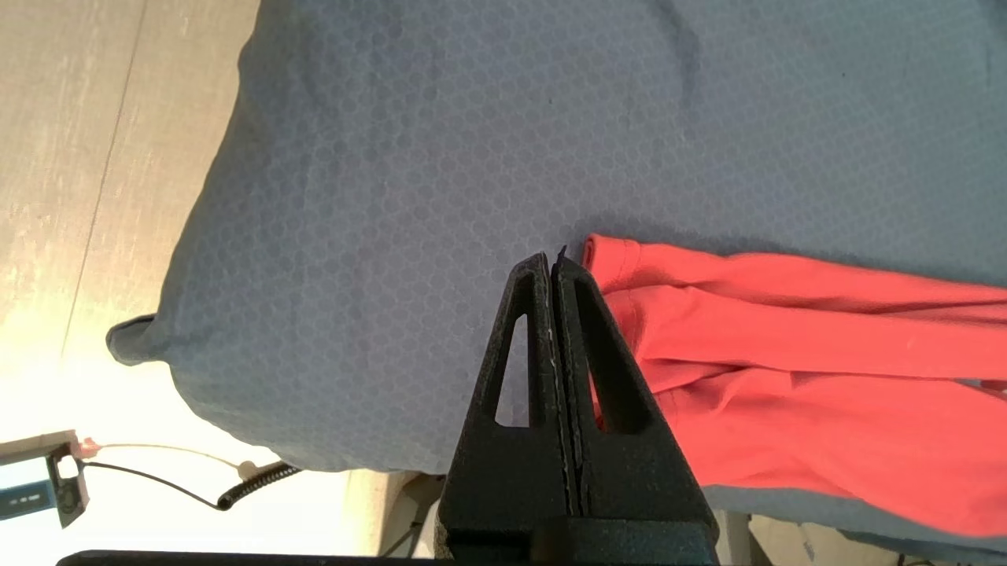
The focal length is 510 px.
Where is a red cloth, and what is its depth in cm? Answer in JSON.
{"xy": [802, 352], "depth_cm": 25.5}
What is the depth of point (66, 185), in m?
0.680
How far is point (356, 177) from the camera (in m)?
0.214
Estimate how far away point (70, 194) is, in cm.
68.1
